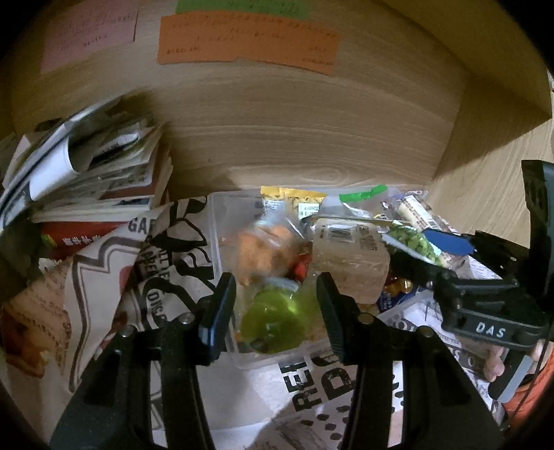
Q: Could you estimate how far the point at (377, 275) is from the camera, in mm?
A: About 125mm.
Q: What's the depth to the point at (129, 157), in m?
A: I'd say 0.124m.
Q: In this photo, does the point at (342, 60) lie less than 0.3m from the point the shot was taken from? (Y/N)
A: Y
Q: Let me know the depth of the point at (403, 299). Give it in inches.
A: Somewhere near 7.1in.
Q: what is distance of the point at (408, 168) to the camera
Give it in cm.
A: 35.3cm.
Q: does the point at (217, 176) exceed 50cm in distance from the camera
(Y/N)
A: N
